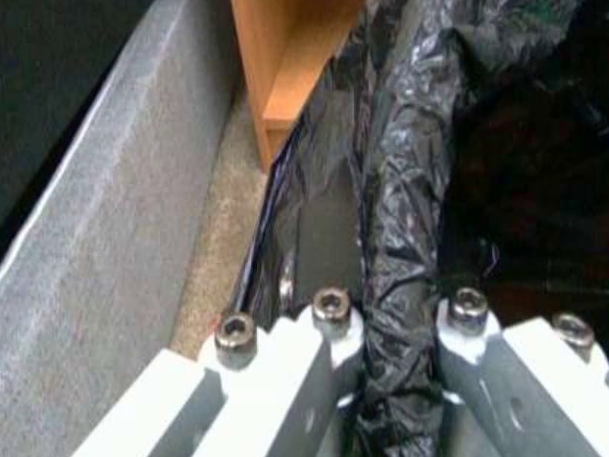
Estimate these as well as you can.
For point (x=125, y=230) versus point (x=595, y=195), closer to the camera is point (x=595, y=195).
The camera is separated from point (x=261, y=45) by 598 millimetres.
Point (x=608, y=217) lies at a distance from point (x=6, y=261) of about 383 millimetres.
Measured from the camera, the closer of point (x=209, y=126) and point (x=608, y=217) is point (x=608, y=217).
